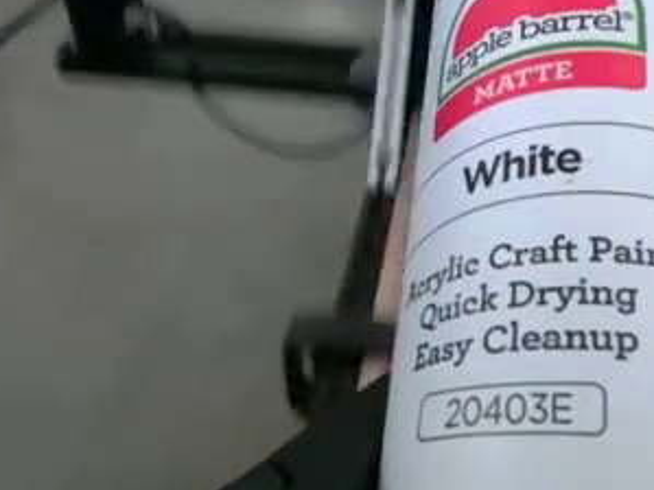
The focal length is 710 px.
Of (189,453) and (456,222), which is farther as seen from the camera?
(189,453)

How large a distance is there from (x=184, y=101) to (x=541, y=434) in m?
2.369

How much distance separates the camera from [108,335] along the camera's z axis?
62.58 inches

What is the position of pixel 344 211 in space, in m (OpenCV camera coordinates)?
(0.054, -0.086, 1.868)

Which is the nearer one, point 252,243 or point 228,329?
point 228,329

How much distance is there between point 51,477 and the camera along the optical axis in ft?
4.371

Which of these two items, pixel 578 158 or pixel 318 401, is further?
pixel 318 401

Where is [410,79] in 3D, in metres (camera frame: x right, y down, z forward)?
(0.062, -0.120, 0.520)

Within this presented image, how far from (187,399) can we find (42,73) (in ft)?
4.953

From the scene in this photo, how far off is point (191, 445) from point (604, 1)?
135.9 centimetres

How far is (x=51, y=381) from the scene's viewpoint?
150.7 centimetres

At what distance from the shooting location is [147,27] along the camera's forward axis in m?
0.616

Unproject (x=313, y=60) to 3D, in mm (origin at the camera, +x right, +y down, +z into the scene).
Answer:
(-7, -156, 625)

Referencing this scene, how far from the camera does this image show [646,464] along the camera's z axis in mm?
58

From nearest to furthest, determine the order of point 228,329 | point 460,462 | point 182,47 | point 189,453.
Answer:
point 460,462 → point 182,47 → point 189,453 → point 228,329

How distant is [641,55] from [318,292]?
1570 millimetres

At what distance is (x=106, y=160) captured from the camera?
2111 millimetres

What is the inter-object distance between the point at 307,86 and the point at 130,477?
949 mm

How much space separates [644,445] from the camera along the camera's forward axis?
5.9cm

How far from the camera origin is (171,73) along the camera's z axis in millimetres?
625

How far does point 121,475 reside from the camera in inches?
51.94

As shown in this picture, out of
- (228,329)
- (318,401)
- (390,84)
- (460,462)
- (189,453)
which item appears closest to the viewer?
(460,462)

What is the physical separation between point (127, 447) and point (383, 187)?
1032mm
